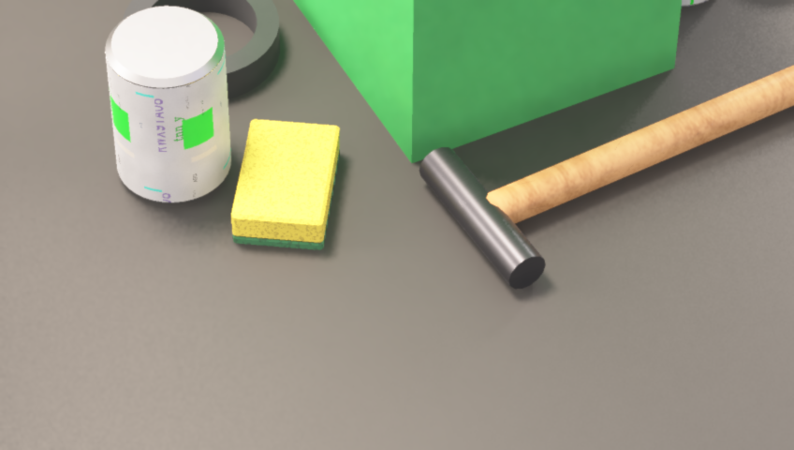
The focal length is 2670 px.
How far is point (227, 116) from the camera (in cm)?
169.8
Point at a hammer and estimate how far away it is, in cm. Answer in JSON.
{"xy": [586, 172], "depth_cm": 170.4}
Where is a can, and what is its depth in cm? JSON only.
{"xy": [169, 104], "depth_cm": 164.7}
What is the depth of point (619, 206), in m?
1.715
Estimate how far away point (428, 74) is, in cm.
169.1
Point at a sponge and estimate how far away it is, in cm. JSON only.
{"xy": [286, 185], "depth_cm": 169.1}
